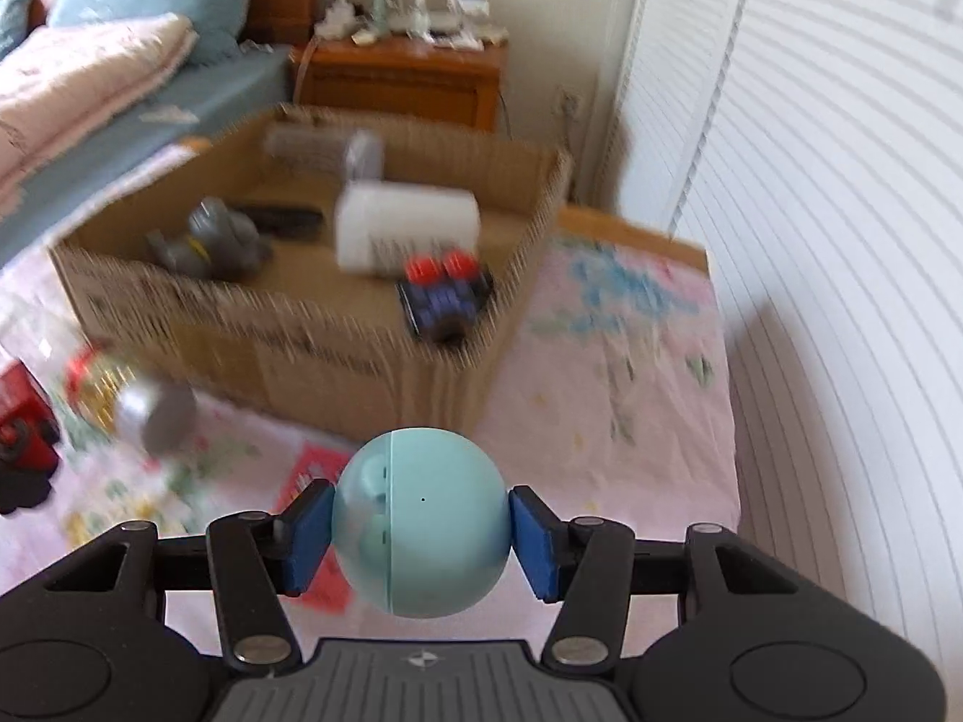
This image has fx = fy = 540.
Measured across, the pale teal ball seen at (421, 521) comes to 0.04 m.
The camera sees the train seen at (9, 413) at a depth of 0.16 m.
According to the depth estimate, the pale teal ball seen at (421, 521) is 0.12 m from the camera.
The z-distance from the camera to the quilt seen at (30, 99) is 0.65 m.
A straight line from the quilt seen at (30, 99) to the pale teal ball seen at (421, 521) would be 0.99 m long.
